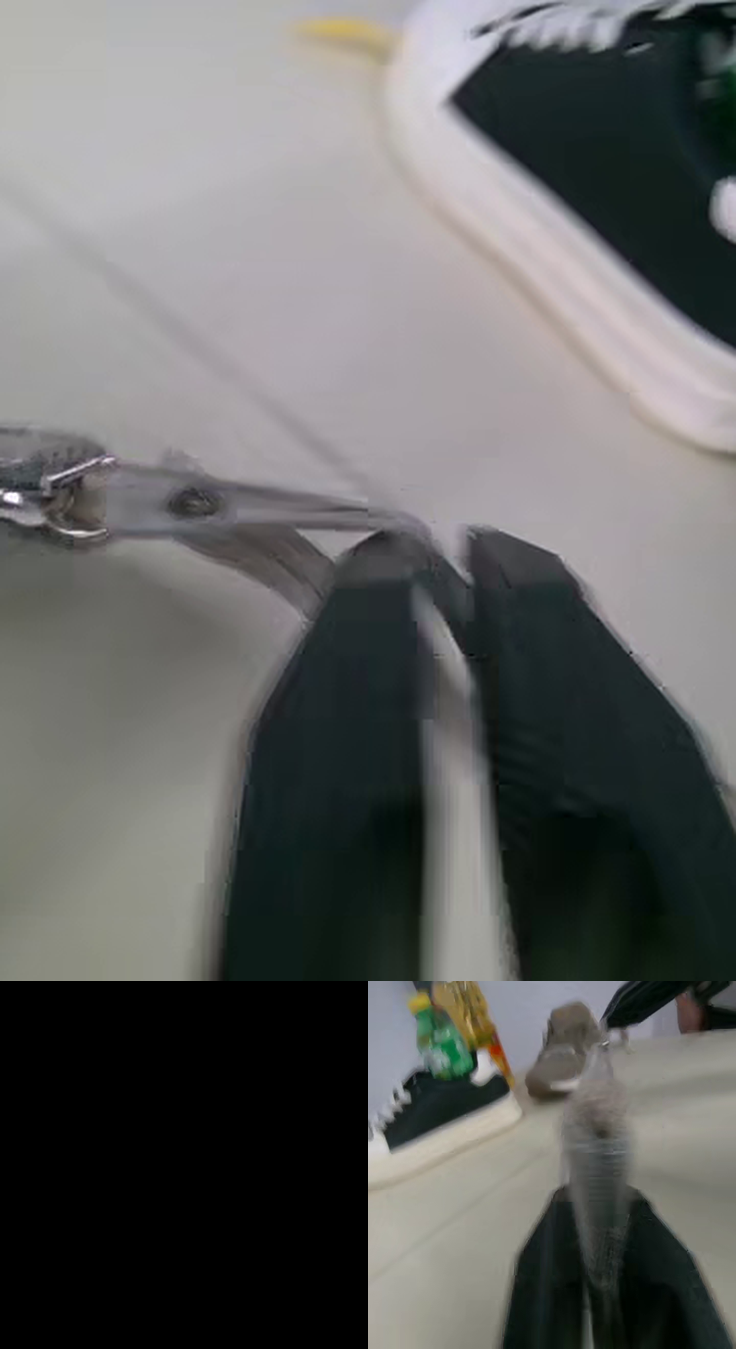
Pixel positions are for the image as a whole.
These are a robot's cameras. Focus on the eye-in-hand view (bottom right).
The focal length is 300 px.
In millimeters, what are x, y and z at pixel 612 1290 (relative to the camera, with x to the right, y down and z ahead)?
(12, 25, 60)

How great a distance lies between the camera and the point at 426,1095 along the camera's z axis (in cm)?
39.7

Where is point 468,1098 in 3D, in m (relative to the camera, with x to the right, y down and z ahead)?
(-0.112, -0.090, 0.412)

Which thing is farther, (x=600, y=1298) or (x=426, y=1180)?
(x=426, y=1180)

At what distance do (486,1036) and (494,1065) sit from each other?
0.590 feet

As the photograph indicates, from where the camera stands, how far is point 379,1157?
1.280 ft

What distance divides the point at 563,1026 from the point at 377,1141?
35.0 centimetres

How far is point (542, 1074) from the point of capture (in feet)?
1.52

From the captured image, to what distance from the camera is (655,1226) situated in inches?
2.49

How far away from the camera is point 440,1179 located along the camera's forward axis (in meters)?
0.37

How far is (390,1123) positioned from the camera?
1.289ft

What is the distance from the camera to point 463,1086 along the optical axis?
1.335ft

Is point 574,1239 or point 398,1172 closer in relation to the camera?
point 574,1239

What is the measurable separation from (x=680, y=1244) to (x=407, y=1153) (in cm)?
39.8

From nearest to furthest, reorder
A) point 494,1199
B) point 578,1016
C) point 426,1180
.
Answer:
point 494,1199
point 426,1180
point 578,1016

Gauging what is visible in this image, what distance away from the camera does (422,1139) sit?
39.9cm

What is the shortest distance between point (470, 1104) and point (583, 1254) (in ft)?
1.26

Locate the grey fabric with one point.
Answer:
(596, 1165)
